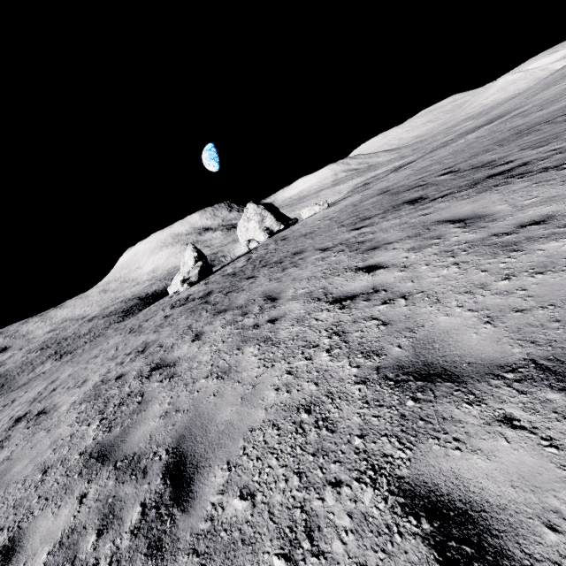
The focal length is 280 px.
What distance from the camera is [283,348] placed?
407 centimetres

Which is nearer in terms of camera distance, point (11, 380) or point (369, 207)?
point (369, 207)

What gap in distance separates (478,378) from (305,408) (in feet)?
4.88

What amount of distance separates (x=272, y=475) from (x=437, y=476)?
121 cm

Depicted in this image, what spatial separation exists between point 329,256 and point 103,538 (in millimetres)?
6466

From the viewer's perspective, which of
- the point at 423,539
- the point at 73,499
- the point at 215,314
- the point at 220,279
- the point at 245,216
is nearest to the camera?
the point at 423,539

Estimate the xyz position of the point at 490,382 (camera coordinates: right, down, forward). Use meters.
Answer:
(1.52, 0.73, 2.08)

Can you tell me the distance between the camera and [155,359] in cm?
650

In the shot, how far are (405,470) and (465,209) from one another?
18.1 feet

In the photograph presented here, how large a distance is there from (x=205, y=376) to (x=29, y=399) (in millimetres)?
9829

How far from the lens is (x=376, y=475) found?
1.88 metres

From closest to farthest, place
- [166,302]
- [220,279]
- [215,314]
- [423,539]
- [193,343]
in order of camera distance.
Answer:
[423,539] < [193,343] < [215,314] < [220,279] < [166,302]

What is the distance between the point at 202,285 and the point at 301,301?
1300cm

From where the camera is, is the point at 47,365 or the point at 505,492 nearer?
the point at 505,492

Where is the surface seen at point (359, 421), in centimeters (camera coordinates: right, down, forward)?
(63, 113, 232)

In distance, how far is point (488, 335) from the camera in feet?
8.14

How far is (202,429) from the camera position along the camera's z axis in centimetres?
325

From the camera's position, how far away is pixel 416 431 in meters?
2.02

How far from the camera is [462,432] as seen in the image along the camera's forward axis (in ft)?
6.10

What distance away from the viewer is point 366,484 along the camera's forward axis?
1855 mm

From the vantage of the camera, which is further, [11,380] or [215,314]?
[11,380]

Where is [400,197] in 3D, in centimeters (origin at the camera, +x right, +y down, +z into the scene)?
(441, -321, 1064)

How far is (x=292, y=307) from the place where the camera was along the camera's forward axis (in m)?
5.33
